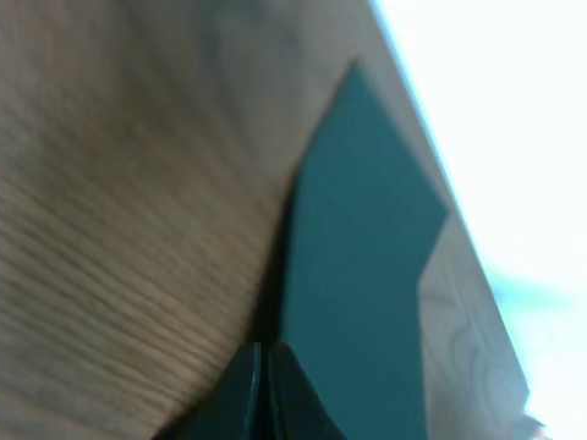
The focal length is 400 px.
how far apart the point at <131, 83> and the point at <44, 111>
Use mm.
Around 34 mm
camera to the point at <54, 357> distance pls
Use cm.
Around 14.9 cm
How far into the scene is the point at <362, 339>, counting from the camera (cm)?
Around 32.6 cm
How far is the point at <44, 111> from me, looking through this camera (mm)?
Around 129 mm
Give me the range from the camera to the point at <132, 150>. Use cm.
Around 15.4 cm
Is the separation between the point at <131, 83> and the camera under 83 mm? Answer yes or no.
No
